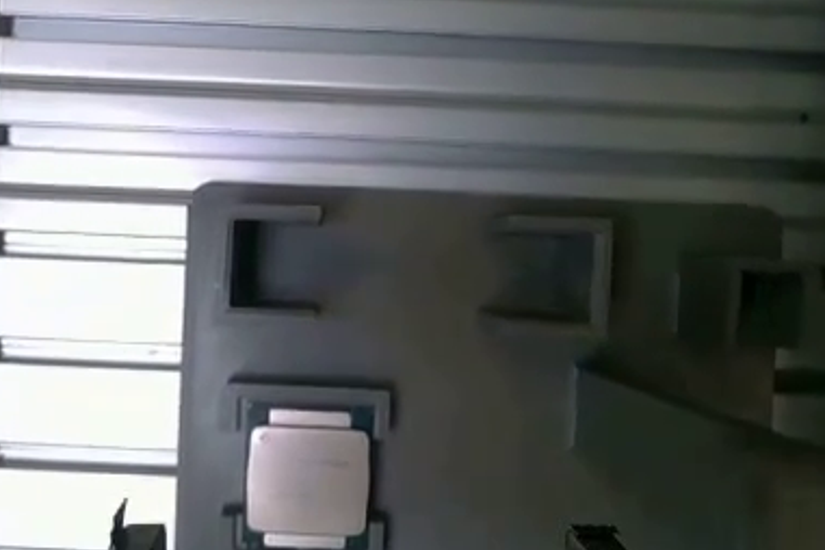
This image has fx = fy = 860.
breadth of the cpu located at [302, 481]: 4.4 centimetres
